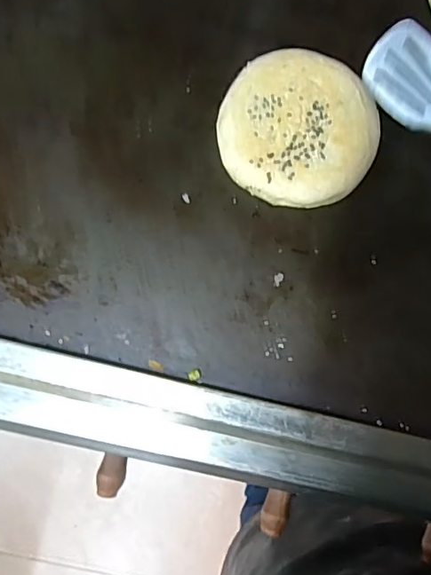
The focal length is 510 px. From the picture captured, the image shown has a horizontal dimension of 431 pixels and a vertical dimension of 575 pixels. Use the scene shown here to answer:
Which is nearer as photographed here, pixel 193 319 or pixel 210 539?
pixel 193 319

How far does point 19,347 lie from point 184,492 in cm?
101.7

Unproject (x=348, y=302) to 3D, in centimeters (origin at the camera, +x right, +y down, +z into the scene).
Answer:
(10.6, 1.1, 39.7)

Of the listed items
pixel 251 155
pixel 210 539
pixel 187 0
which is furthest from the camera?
pixel 210 539

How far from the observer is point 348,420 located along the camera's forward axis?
389 millimetres

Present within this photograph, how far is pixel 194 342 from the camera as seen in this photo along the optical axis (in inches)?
15.65

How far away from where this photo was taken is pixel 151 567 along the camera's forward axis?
1315 mm

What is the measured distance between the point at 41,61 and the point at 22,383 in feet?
0.81

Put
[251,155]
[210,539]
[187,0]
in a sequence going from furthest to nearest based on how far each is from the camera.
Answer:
[210,539] → [187,0] → [251,155]

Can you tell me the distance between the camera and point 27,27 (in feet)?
1.36

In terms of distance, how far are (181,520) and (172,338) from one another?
1055 mm

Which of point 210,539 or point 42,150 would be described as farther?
point 210,539

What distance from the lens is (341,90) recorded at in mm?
380

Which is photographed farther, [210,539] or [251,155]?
[210,539]

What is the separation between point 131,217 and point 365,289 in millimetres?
192

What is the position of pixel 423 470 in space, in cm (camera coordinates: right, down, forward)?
(16.2, 14.2, 38.5)

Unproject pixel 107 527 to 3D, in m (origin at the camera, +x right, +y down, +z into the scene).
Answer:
(-0.260, 0.598, 1.336)

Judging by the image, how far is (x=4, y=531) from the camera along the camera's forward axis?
1.34 m

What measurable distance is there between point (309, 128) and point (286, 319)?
5.79 inches

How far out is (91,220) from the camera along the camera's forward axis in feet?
1.33

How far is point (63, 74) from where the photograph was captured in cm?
41.3

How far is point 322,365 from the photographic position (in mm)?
394

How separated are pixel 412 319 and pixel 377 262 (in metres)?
0.05
